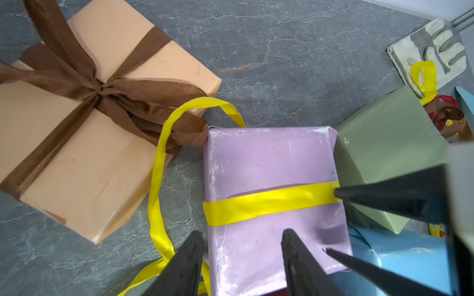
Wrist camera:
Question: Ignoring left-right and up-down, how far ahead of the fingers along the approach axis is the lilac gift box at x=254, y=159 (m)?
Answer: The lilac gift box at x=254, y=159: 0.066 meters.

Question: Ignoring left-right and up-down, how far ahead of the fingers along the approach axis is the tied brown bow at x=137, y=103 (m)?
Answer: The tied brown bow at x=137, y=103: 0.080 meters.

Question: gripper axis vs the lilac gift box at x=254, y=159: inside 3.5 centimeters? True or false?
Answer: true

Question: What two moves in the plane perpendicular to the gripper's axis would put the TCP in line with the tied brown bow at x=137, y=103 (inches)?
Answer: It's 3.4 inches left and 2.1 inches up.

